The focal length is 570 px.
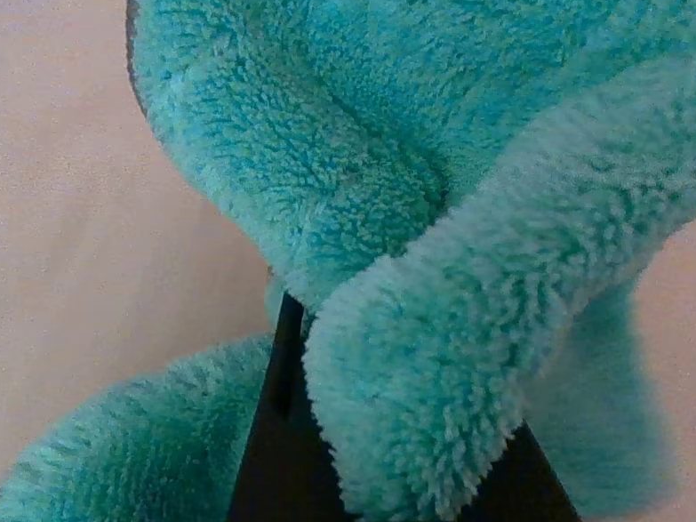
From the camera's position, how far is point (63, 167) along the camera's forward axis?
5.86 inches

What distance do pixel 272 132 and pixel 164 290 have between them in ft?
0.201

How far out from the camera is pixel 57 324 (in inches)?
4.86

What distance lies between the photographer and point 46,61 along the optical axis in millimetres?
170

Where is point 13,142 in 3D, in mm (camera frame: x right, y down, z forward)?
(-89, -31, 149)

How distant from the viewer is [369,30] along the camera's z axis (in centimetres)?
9.9

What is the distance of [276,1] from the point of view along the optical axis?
0.316 feet

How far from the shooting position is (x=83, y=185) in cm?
14.7

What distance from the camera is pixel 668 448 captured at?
0.559ft

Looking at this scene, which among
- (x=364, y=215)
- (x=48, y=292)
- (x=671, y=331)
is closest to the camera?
(x=364, y=215)

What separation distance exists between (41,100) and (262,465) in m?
0.138

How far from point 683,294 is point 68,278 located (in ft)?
0.626

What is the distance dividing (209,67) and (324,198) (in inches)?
1.10

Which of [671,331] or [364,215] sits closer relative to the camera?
[364,215]

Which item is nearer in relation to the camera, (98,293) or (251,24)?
(251,24)

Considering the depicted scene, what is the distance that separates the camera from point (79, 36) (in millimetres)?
180

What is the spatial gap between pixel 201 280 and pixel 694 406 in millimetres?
153

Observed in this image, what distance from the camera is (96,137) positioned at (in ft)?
0.518

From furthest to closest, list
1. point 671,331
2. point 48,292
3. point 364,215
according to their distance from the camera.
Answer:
1. point 671,331
2. point 48,292
3. point 364,215

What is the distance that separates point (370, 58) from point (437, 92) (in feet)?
0.043

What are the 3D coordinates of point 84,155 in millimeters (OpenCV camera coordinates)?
(-72, -29, 153)

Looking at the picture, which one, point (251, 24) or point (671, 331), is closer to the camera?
point (251, 24)

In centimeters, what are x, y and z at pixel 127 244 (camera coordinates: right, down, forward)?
(-5.5, -0.4, 14.0)
